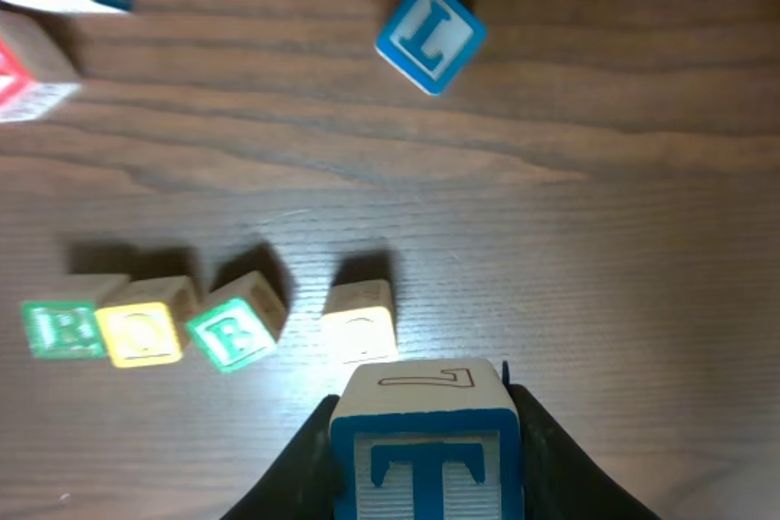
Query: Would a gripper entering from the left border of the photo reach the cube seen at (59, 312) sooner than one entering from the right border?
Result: Yes
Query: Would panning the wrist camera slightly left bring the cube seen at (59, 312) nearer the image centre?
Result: Yes
